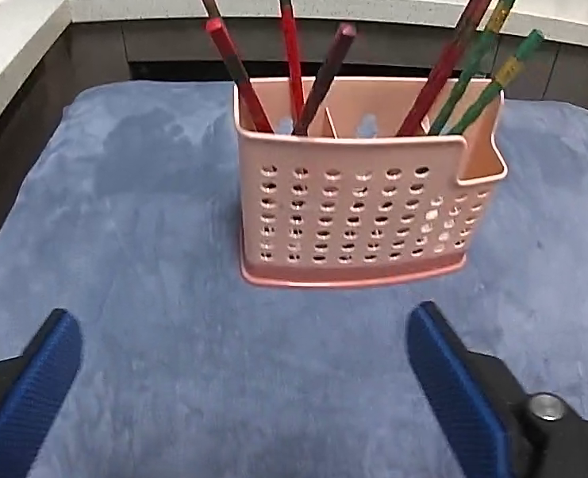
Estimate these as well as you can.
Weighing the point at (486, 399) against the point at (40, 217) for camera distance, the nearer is the point at (486, 399).
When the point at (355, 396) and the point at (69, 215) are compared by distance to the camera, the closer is the point at (355, 396).
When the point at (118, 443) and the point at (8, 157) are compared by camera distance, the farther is the point at (8, 157).
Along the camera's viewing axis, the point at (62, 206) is sixteen inches out.
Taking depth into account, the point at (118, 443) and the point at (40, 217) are nine inches apart.
